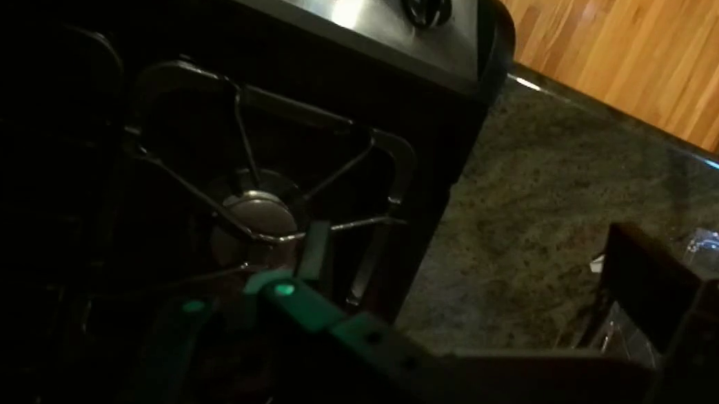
Taking the surface at column 546, row 380 as the reference, how far behind it is the surface at column 203, row 202 in depth? In cm, please. Number only.
28

The surface at column 147, row 360 vs the surface at column 564, row 264, which is nearer the lens?
surface at column 147, row 360

Let me check the distance from the surface at column 660, row 37 to the surface at column 185, row 334. In cm, please. Number only.
192

I need to know: is the surface at column 436, row 215 over 80cm from the camera? (Y/N)
N

Is the surface at column 660, row 37 further away from the camera than the surface at column 185, row 334? (Y/N)
Y

